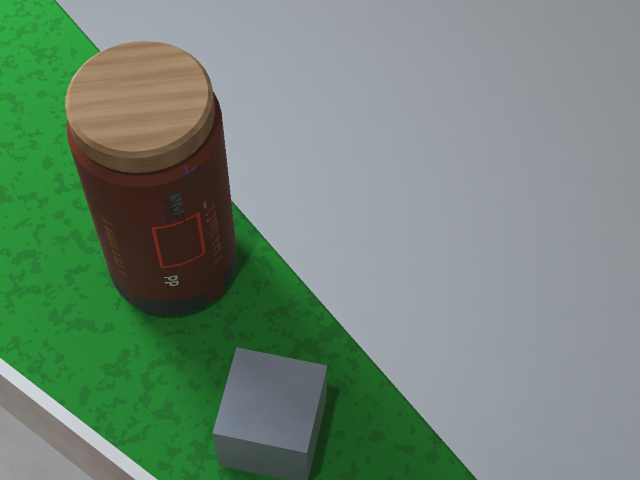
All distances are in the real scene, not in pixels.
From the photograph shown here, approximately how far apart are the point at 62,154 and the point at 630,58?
3.645ft

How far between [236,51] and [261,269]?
100.6 centimetres

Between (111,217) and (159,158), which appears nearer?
(159,158)

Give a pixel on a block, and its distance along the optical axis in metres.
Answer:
[270,415], 0.526 metres

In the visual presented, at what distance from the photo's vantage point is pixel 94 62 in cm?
49.9

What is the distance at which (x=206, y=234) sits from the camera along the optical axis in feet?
1.784

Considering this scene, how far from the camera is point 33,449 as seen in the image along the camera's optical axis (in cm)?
56.1

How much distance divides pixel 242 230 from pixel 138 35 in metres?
1.026

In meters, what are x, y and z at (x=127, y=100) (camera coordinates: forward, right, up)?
(0.488, -0.083, 0.060)

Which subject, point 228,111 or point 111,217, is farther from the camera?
point 228,111

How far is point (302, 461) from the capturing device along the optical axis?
0.528 metres

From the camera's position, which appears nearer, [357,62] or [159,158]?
[159,158]

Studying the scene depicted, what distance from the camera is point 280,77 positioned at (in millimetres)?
1557

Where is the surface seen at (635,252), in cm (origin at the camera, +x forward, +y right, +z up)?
(142.1, 39.5, -1.6)

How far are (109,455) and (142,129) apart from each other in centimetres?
14.0

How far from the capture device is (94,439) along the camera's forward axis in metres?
0.488

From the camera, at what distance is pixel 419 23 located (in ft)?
5.275

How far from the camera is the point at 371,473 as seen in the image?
0.559 meters
